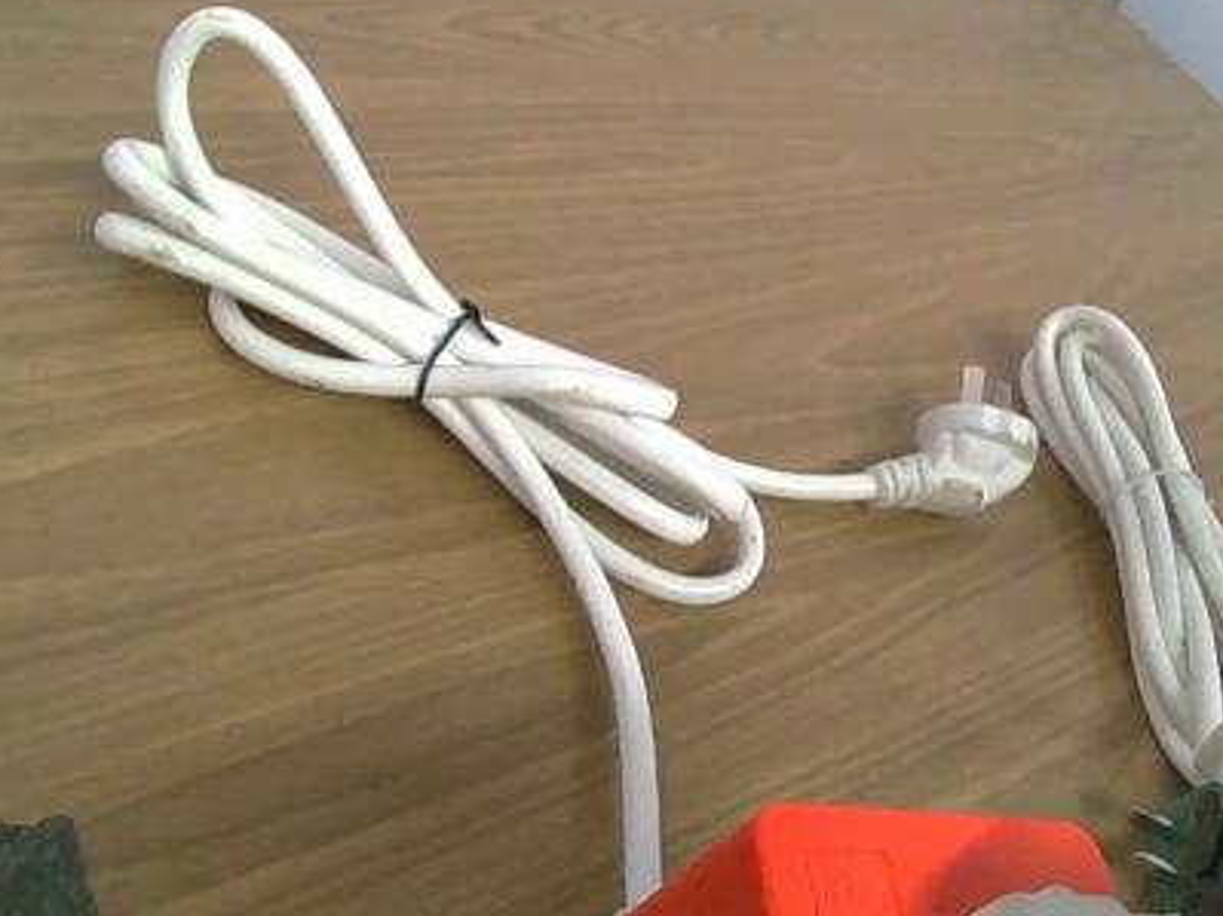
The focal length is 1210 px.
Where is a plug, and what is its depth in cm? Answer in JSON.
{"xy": [976, 458], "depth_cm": 33.9}
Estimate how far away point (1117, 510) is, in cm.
36.4
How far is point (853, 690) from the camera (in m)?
0.296
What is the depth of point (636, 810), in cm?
24.2
